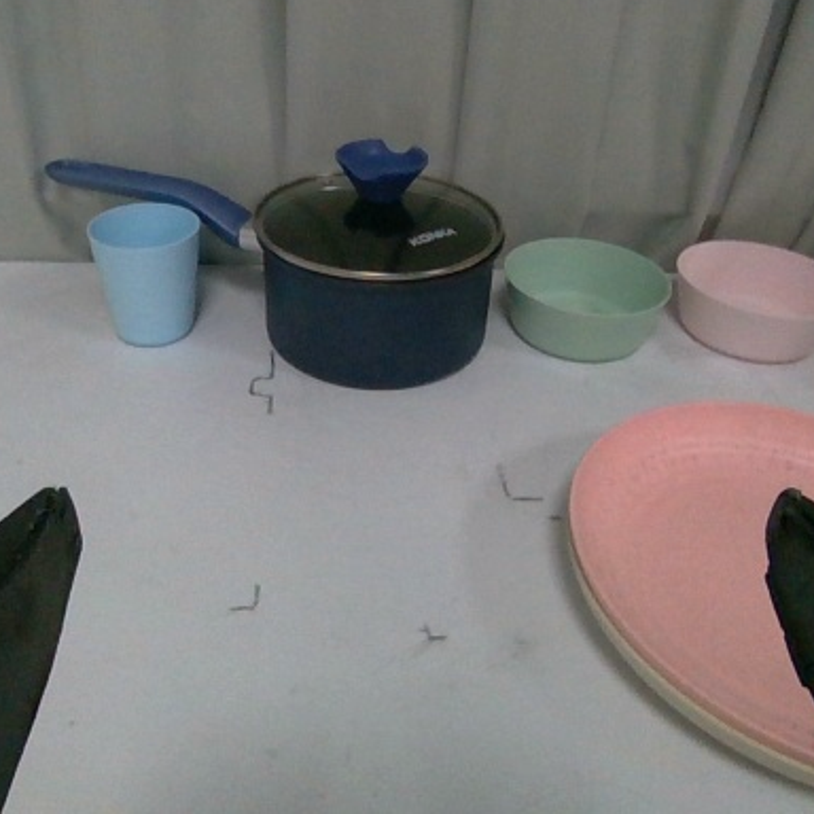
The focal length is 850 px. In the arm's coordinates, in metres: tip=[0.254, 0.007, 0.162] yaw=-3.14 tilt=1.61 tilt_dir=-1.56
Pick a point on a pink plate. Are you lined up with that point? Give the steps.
Pink plate: at (675, 490)
Spot straight below the gripper: below the picture
Gap right in the picture ≈ 0.190 m
Gap up in the picture ≈ 0.288 m
Picture right, in the arm's axes = (cos(yaw), sin(yaw)) = (cos(-3.14), sin(-3.14)) = (-1.000, -0.002)
Picture up, in the arm's axes = (-sin(yaw), cos(yaw)) = (0.002, -1.000)
Move = gap right · picture right + gap up · picture up = 0.190 · (-1.000, -0.002) + 0.288 · (0.002, -1.000) = (-0.189, -0.288) m
New position = tip + move = (0.254, 0.007) + (-0.189, -0.288) = (0.065, -0.281) m
Length of the move = √((-0.189)² + (-0.288)²) = 0.344 m
Lined up (within 0.02 m)? 0.344 ≥ 0.02, so no
